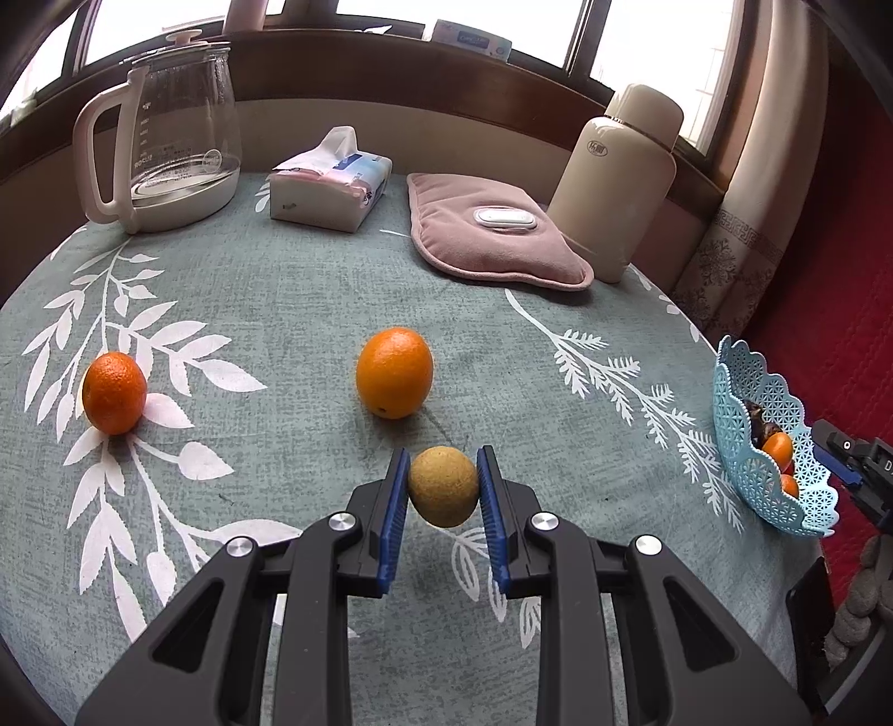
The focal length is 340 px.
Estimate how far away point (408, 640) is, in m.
0.10
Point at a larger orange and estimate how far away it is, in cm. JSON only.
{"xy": [395, 366], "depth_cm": 14.9}
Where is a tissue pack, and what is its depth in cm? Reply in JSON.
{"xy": [330, 185], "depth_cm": 25.5}
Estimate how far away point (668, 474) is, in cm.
18.1
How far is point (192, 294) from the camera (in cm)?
18.1
